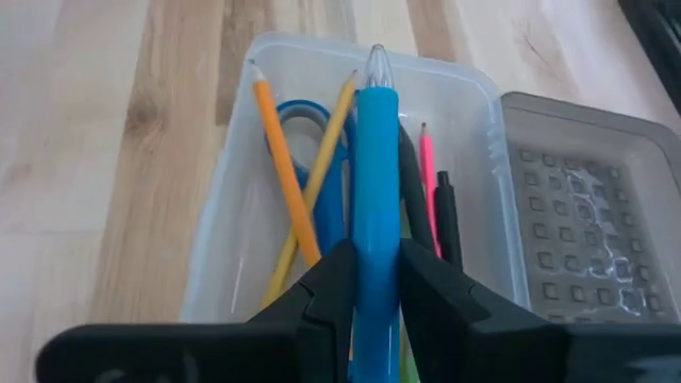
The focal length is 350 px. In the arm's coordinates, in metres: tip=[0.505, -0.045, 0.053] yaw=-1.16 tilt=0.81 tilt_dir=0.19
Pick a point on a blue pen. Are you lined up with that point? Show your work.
Blue pen: pixel (375, 202)
Going straight down, the gripper lands at: (376, 253)
Offset right in the picture ~ -0.004 m
Offset up in the picture ~ 0.011 m
Picture right, in the arm's axes = (cos(yaw), sin(yaw)) = (cos(-1.16), sin(-1.16)) = (0.399, -0.917)
Picture up, in the arm's axes = (-sin(yaw), cos(yaw)) = (0.917, 0.399)
Move = offset right * picture right + offset up * picture up = -0.004 * (0.399, -0.917) + 0.011 * (0.917, 0.399) = (0.008, 0.008) m
Target = tip + move = (0.505, -0.045) + (0.008, 0.008) = (0.513, -0.037) m
Length of the move = sqrt(0.008**2 + 0.008**2) = 0.011 m
Lined up (within 0.02 m)? 0.011 < 0.02, so yes
